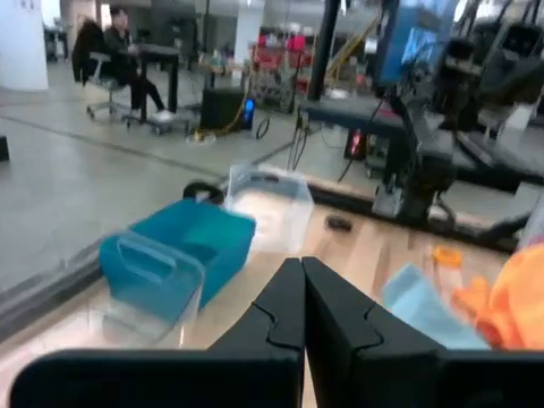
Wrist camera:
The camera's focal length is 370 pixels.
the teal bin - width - 20.7 cm
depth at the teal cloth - 38.2 cm
